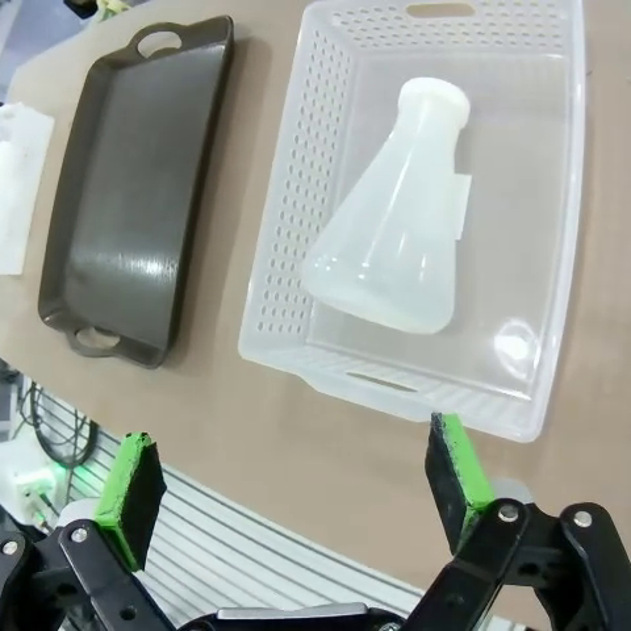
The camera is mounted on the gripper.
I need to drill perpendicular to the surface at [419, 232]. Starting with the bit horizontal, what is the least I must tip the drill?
41°
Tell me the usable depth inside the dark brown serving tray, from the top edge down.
2.8 cm
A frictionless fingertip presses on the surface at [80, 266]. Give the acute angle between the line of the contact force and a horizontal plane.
87°
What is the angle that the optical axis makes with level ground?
60°
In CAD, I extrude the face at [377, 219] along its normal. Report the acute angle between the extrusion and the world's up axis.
27°
